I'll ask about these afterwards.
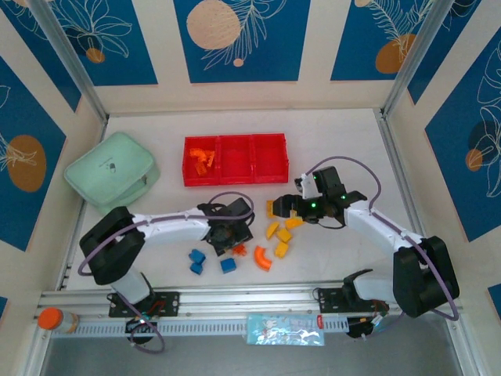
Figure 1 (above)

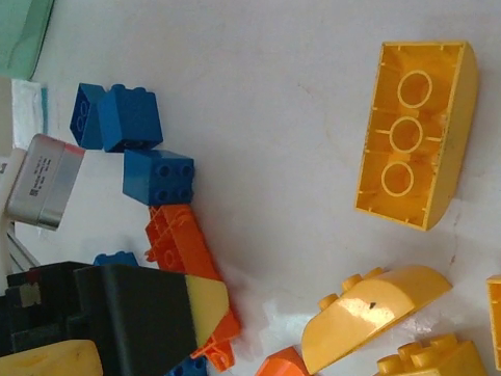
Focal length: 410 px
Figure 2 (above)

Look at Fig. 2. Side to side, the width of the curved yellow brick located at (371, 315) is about 2.1 centimeters.
